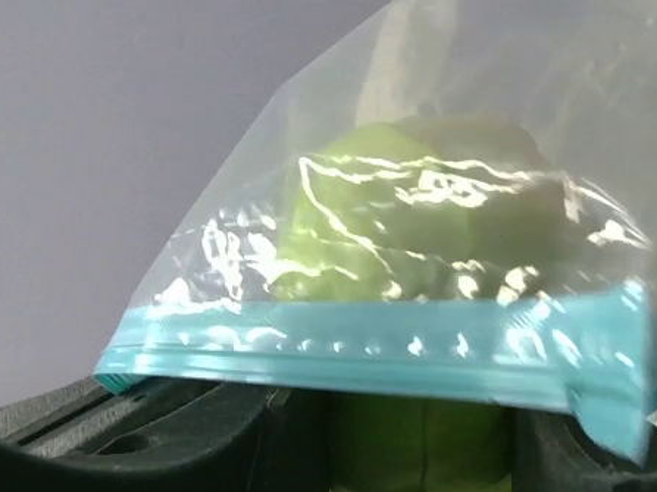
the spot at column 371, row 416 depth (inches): 5
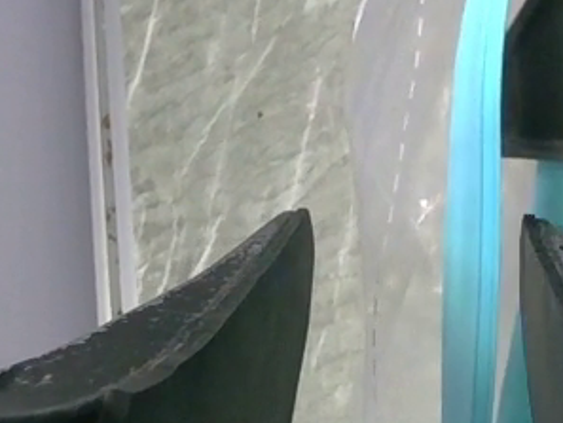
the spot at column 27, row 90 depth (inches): 21
